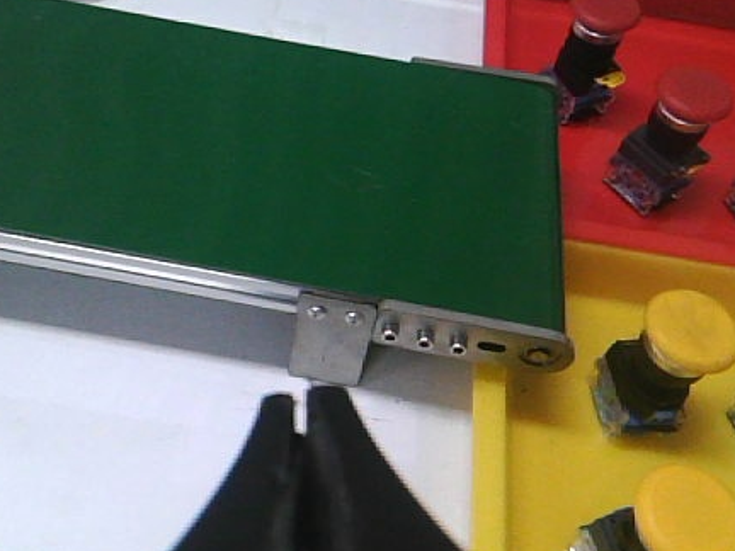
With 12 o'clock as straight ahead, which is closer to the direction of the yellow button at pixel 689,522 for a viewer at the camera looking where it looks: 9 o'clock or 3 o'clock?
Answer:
3 o'clock
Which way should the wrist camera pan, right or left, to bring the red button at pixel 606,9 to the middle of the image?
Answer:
Right
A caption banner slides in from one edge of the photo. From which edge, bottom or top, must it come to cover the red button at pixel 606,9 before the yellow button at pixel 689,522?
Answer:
Top
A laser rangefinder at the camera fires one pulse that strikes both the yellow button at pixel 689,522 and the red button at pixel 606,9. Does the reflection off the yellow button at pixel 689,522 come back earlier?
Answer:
Yes
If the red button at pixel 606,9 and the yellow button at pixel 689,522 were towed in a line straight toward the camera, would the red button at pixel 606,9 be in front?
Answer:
No
